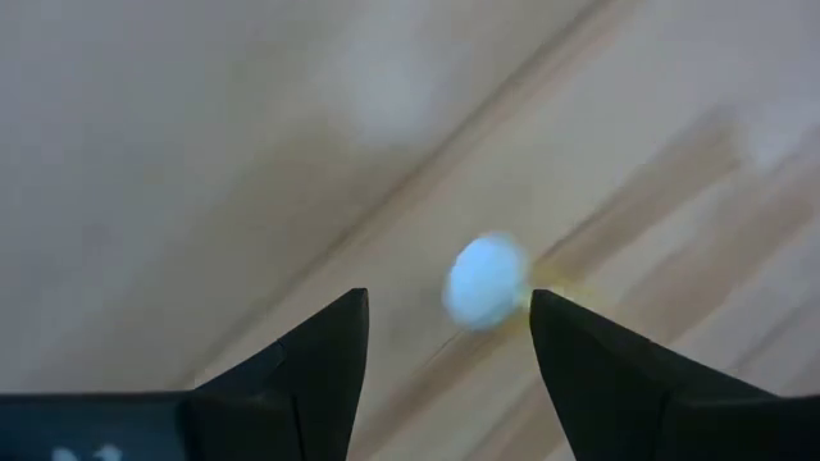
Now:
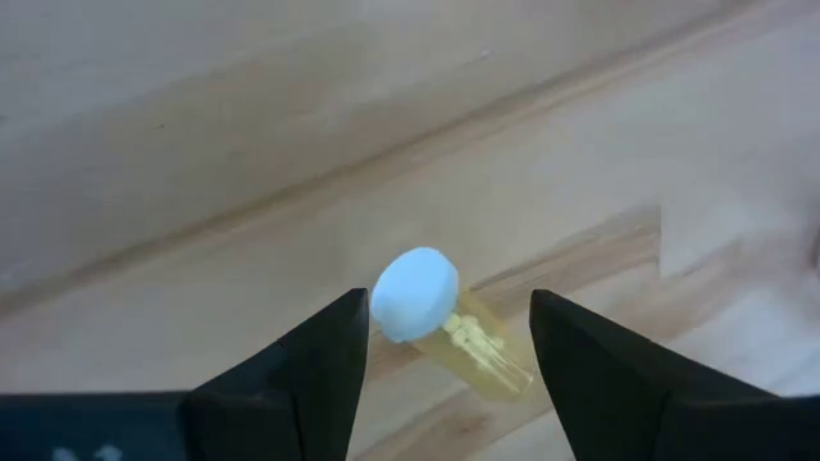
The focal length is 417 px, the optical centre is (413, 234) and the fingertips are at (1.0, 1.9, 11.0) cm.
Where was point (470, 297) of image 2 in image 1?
[544, 267]
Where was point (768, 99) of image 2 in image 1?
out of view
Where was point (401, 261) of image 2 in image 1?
[465, 255]
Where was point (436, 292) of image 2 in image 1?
[500, 277]
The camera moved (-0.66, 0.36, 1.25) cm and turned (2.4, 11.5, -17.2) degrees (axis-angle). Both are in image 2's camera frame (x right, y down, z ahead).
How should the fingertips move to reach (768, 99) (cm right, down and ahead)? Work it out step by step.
Match in image 1: out of view, so can't triangulate
Estimated depth ~ 15.5 cm
Right of the camera ~ 13.4 cm
Down from the camera ~ -5.1 cm
From the fingertips = (right, down, depth) - fingertips = (13.4, -5.1, 15.5) - (1.0, 1.9, 11.0) = (12.4, -7.0, 4.5) cm
If I closed now, would that point be between the fingertips? no
